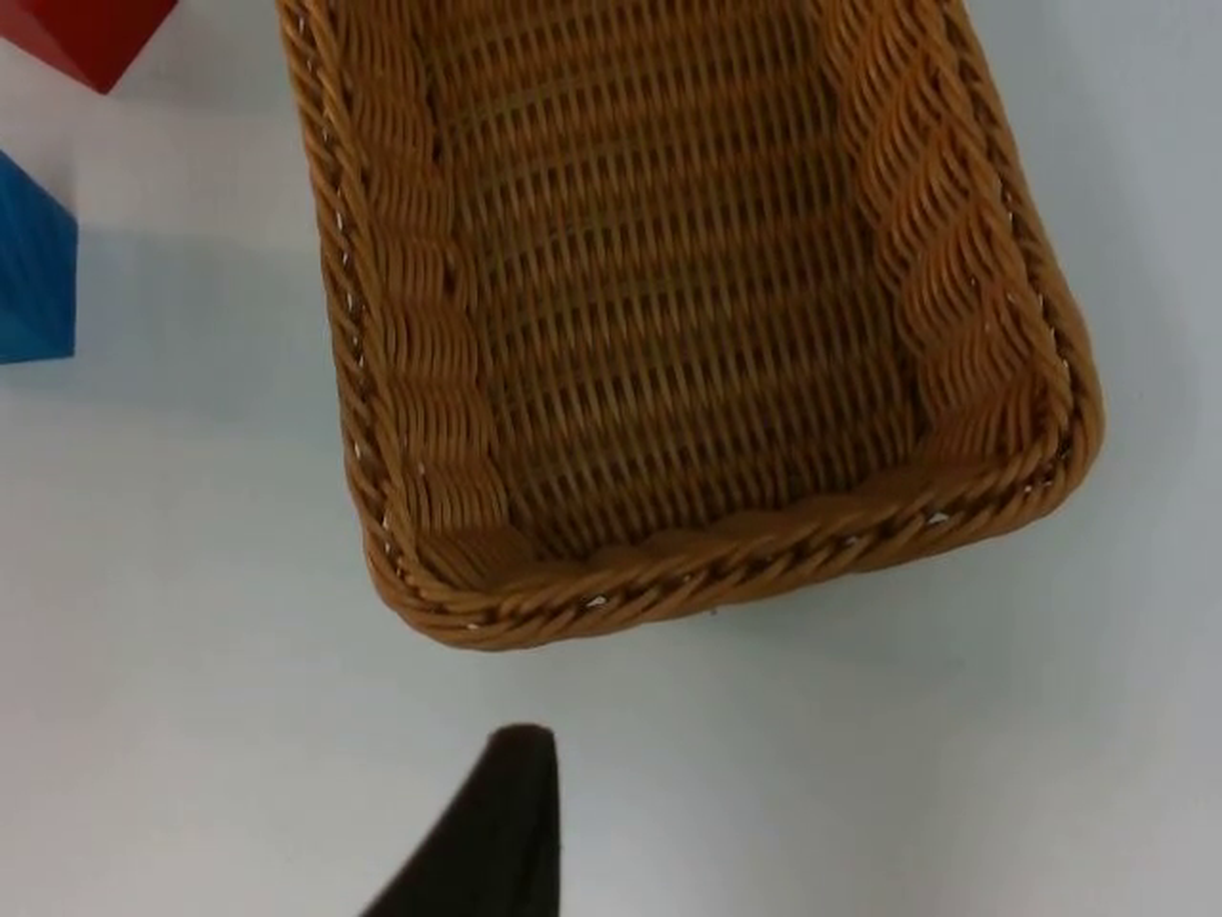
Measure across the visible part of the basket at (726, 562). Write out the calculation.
Actual span ≈ 19.0 cm
Edges: (332, 335), (1044, 229)
Apparent span = √((1044 - 332)² + (335 - 229)²) = 720 px
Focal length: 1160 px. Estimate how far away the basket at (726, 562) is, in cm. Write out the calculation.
Depth = focal length × actual span / apparent span = 1160 × 19.0 / 720 = 30.6 cm
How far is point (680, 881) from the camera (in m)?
0.332
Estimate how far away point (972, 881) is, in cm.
32.9
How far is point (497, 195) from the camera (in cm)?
37.3
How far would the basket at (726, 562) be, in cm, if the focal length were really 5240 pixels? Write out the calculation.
Depth = focal length × actual span / apparent span = 5240 × 19.0 / 720 = 138.3 cm
